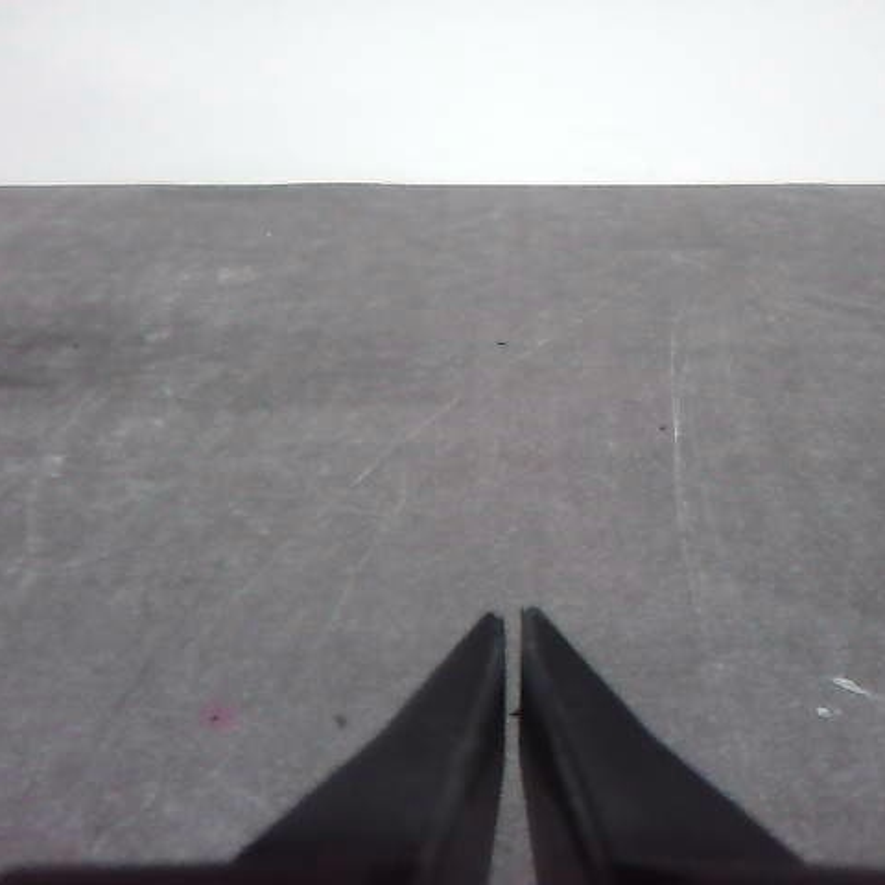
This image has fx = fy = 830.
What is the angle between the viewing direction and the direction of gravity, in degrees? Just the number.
56
